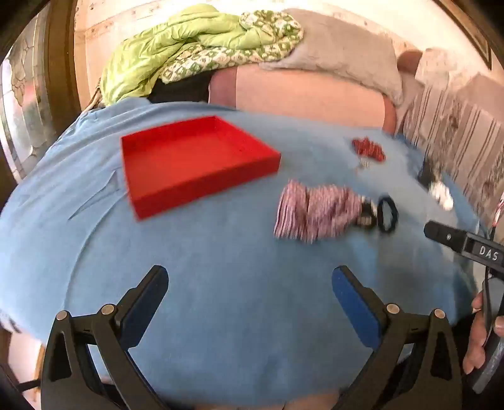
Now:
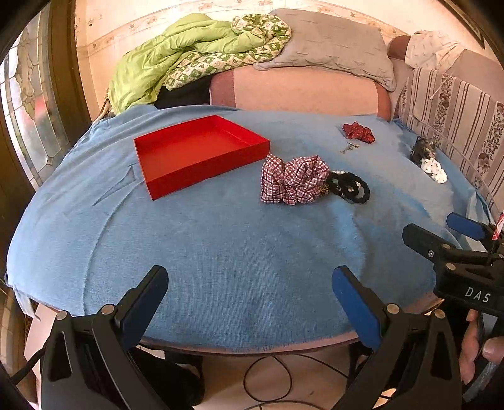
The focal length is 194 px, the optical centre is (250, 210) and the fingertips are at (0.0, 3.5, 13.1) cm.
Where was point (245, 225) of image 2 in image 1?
[256, 266]
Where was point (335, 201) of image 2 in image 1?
[356, 237]
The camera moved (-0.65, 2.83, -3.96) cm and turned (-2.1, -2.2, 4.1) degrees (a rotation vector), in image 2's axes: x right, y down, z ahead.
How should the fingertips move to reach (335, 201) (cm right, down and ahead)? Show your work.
Same point in image 1: (356, 237)
Lens distortion: too large to triangulate
Depth by eye ≈ 27.1 cm
Right of the camera ≈ 12.7 cm
Down from the camera ≈ -1.5 cm
From the fingertips = (right, down, depth) - fingertips = (12.7, -1.5, 27.1) - (0.0, 3.5, 13.1) = (12.7, -5.0, 14.0) cm
Between the fingers? no
